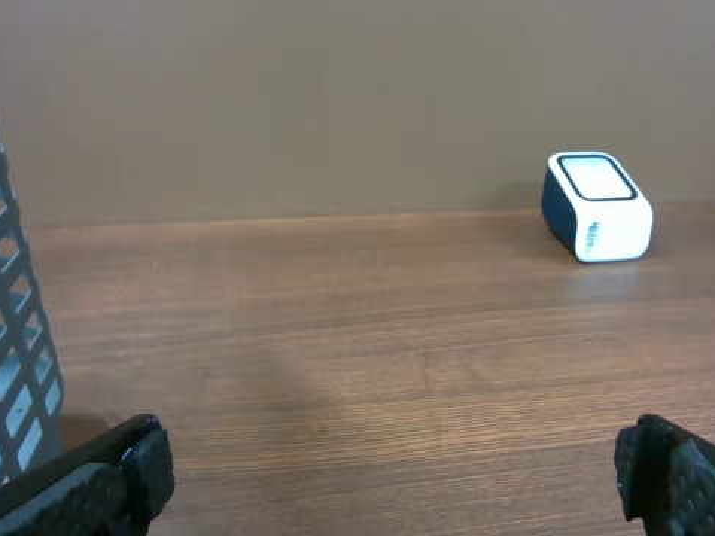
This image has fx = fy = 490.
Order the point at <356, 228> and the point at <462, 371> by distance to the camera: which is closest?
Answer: Of the point at <356, 228> and the point at <462, 371>, the camera is closer to the point at <462, 371>.
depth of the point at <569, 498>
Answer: The distance between the lens and the point at <569, 498> is 26.4 cm.
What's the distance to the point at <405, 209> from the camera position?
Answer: From where the picture was taken, the point at <405, 209> is about 62.9 cm away.
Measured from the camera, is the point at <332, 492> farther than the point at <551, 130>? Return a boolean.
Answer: False
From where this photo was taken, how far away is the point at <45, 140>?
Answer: Looking through the camera, the point at <45, 140> is about 56.0 cm away.
